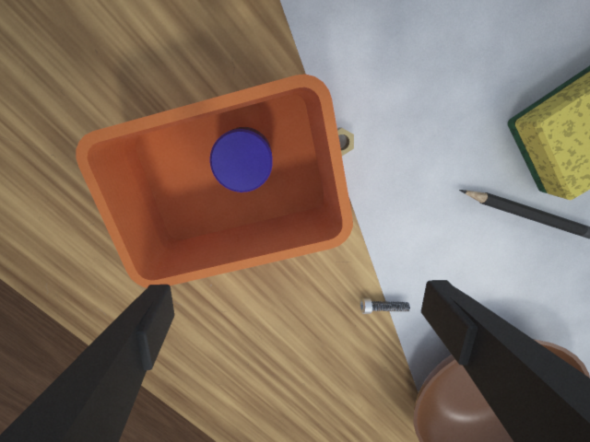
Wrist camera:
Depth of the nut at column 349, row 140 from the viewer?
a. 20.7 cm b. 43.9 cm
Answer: a
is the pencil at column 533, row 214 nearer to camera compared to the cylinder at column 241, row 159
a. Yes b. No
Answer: b
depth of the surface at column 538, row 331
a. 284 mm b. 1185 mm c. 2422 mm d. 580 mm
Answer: a
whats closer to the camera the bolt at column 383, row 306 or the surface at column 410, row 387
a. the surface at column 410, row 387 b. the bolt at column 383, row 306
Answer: b
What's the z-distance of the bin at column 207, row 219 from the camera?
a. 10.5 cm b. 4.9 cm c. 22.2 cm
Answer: c
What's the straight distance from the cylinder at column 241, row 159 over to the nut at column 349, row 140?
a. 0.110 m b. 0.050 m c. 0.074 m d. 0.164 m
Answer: c
